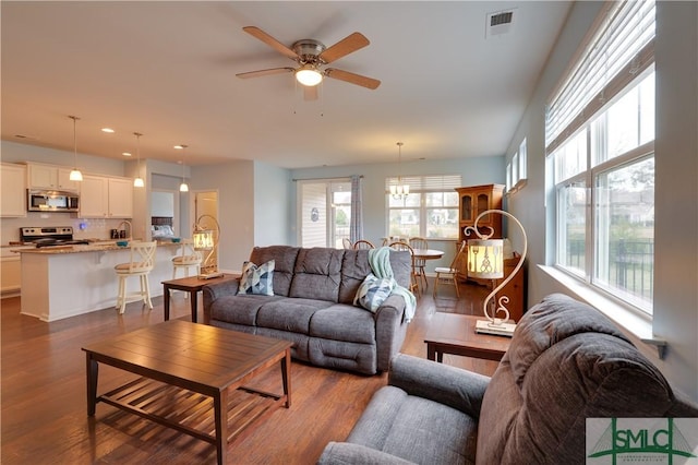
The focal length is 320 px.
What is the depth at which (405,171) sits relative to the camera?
756 centimetres

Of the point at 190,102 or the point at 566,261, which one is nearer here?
the point at 566,261

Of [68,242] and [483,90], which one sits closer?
[483,90]

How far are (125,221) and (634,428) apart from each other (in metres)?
8.60

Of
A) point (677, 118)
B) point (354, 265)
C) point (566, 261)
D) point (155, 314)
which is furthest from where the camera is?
point (155, 314)

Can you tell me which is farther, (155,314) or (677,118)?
(155,314)

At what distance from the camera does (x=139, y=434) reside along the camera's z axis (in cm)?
192

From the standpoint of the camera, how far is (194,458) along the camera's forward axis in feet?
5.71

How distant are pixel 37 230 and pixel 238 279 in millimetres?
4984

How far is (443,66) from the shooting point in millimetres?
2906

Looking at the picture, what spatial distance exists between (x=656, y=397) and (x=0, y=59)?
4.58 meters

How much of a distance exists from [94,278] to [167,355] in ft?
11.8

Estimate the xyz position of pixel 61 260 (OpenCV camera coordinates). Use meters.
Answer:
(-3.82, 0.37, 4.20)

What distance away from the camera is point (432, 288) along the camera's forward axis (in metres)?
6.09

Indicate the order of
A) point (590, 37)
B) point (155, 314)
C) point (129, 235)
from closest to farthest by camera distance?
1. point (590, 37)
2. point (155, 314)
3. point (129, 235)

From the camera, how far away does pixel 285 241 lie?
8.48 metres

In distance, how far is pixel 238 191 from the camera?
24.5ft

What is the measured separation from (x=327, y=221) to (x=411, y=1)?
6586 millimetres

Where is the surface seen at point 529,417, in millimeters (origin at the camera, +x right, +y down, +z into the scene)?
(437, 447, 765)

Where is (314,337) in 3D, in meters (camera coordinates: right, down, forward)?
(-0.30, 0.93, 2.78)

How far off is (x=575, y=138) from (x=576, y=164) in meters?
0.19

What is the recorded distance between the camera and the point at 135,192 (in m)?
7.18

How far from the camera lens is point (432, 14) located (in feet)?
7.21
